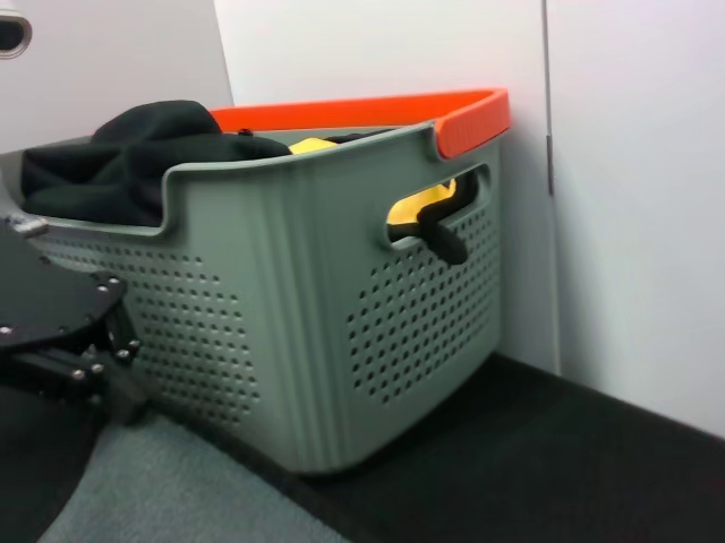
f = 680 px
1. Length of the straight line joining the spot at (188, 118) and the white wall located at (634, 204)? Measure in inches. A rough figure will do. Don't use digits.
Twelve inches.
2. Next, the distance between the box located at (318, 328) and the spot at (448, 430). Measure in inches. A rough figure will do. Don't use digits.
Five inches.
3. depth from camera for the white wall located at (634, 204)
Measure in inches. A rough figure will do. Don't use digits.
Eighteen inches.
